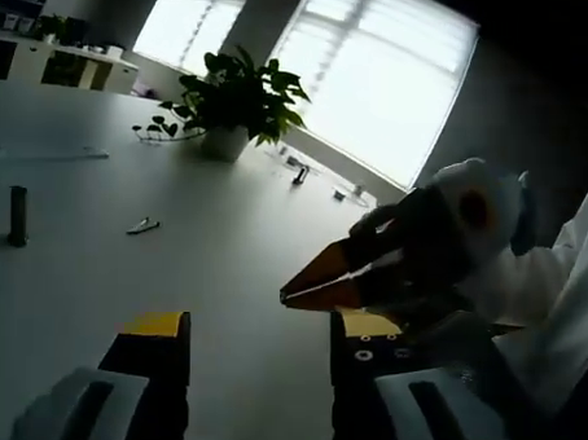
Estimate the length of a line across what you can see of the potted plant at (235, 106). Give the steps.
True span: about 32.8 cm
Edges: (203, 137), (279, 66)
Apparent span = sqrt((279 - 203)^2 + (137 - 66)^2) = 104 px
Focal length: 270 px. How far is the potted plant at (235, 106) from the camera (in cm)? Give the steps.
Distance = focal length * true span / apparent span = 270 * 32.8 / 104 = 85.2 cm
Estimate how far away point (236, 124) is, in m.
0.766
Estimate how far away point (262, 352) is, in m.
0.268
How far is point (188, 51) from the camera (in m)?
3.057
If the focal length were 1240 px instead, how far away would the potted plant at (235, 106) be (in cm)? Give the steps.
Distance = focal length * true span / apparent span = 1240 * 32.8 / 104 = 391.1 cm
